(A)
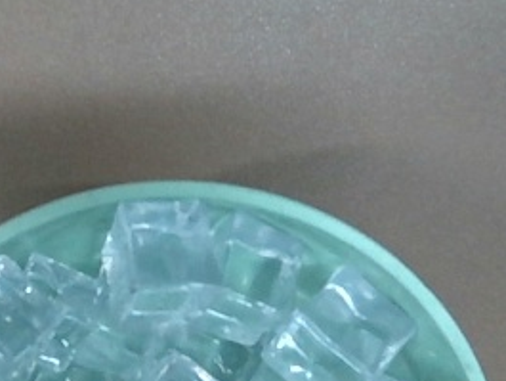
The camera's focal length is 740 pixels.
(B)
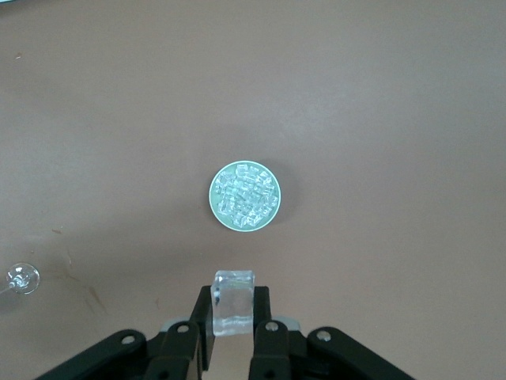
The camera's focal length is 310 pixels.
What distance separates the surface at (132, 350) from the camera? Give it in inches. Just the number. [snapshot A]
6.4
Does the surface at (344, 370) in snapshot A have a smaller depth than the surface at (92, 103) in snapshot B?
yes
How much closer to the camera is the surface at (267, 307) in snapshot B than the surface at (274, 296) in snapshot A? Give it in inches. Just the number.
1.0
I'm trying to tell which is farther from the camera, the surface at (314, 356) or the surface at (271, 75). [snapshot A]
surface at (271, 75)
